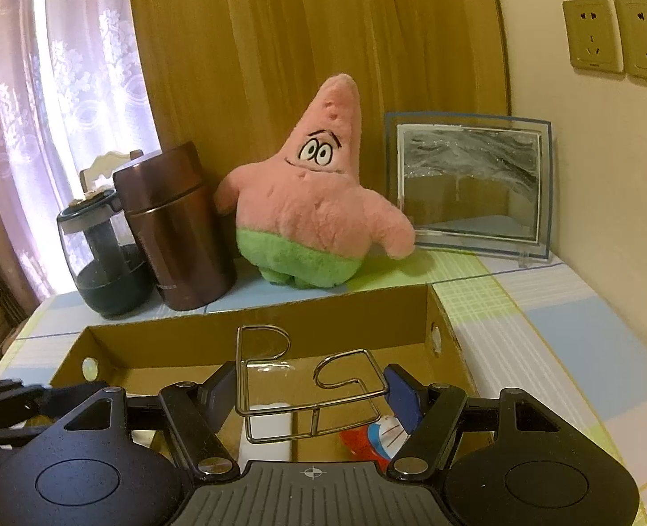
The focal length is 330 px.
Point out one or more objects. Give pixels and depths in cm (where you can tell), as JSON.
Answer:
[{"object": "brown steel flask", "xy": [175, 231], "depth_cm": 35.7}, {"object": "bent wire holder", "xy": [239, 374]}, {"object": "box", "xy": [268, 337], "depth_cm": 28.2}]

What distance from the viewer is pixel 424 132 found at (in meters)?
0.39

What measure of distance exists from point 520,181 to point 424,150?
5.01 inches

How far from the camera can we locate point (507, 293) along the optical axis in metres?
0.33

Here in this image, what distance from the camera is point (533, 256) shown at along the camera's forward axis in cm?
36.0

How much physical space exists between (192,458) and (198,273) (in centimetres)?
35.6

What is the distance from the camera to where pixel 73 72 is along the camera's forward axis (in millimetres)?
923

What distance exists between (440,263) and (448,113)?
189 mm

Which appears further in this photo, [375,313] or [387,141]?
[387,141]

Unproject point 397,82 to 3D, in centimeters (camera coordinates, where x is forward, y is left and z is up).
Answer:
(38.9, -9.9, 23.9)

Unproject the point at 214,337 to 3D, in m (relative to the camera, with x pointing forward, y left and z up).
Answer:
(0.281, 0.097, -0.065)

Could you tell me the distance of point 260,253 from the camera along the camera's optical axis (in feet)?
1.20

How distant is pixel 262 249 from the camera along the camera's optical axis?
0.36m

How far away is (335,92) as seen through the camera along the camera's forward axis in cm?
33.7

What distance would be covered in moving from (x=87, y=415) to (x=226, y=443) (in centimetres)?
18.8

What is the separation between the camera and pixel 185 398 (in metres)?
0.08

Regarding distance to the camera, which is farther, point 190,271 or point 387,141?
point 387,141

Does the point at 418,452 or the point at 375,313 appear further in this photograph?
the point at 375,313
